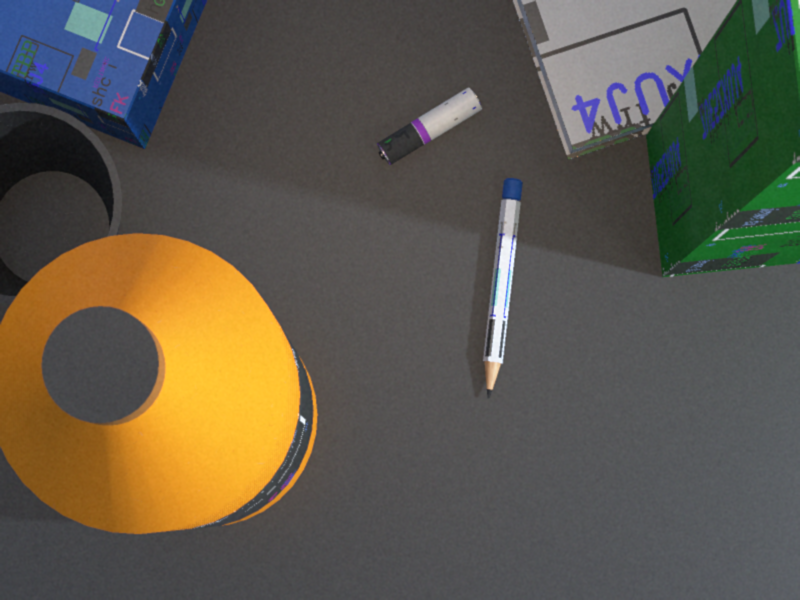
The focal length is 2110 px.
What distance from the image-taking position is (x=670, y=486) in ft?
2.777

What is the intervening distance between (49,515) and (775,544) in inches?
11.44

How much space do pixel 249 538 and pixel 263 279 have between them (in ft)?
0.342

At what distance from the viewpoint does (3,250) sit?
2.792 feet

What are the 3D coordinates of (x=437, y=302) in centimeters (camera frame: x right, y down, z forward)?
(1.5, 0.1, 85.3)

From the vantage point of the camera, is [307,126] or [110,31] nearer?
[110,31]

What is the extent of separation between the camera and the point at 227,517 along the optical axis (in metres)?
0.710

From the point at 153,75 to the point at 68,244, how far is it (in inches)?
3.28

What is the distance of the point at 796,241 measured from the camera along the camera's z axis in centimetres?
77.1

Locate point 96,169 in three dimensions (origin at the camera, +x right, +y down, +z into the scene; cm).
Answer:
(-11.7, -5.0, 81.5)

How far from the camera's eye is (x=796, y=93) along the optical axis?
559mm

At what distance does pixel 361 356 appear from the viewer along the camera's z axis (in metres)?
0.851

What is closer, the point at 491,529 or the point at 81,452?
the point at 81,452

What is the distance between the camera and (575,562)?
0.843 metres

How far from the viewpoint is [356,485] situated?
33.31 inches

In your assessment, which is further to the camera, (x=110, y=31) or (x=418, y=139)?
(x=418, y=139)

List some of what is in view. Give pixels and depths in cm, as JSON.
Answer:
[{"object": "cup", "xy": [50, 191], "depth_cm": 85.3}, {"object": "bottle", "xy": [151, 389], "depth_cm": 53.9}]

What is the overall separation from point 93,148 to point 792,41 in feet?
1.043
